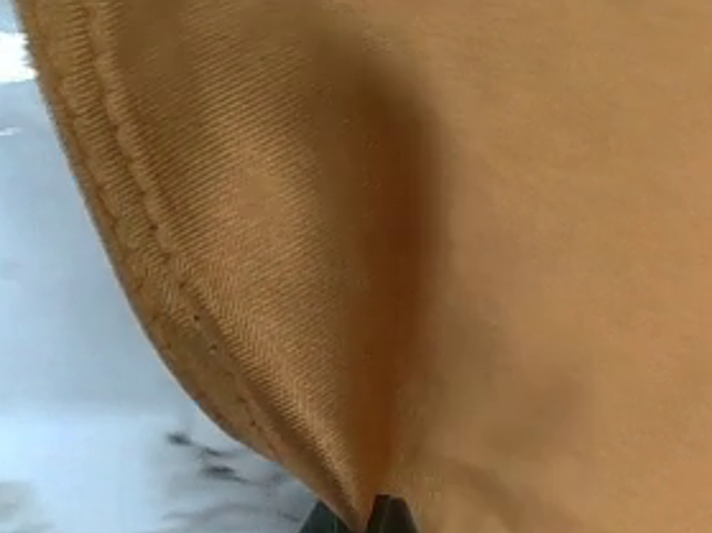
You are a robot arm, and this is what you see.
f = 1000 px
Q1. depth from camera for point (x=174, y=62)
A1. Roughly 13.1 cm.

Q2. Could you estimate how far point (x=654, y=276) is from the camera?
A2. Roughly 15.5 cm.

Q3. What distance separates point (x=432, y=506) from the camera?
A3. Roughly 17.8 cm.

Q4. Give the depth of point (x=154, y=238) relative to the camera.
A4. Roughly 13.9 cm.

Q5. Using depth, how far is point (x=174, y=62) from point (x=154, y=238)?
A5. Roughly 2.3 cm.

